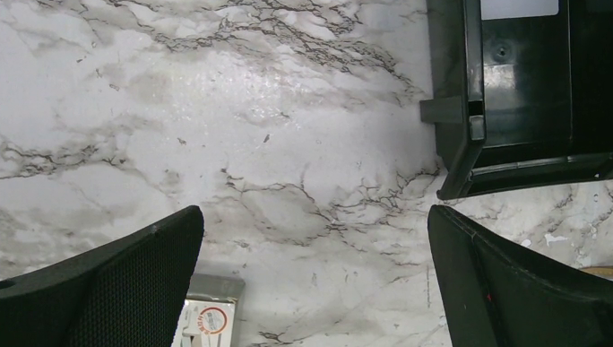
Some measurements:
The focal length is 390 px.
From the viewpoint of this photo, the spot at pixel (243, 4) is 0.25 m away.
The real-world distance between the spot at pixel (574, 206) and the spot at pixel (560, 3) is approximately 0.14 m.
The z-distance from the camera to the spot at pixel (337, 325) is 0.28 m.
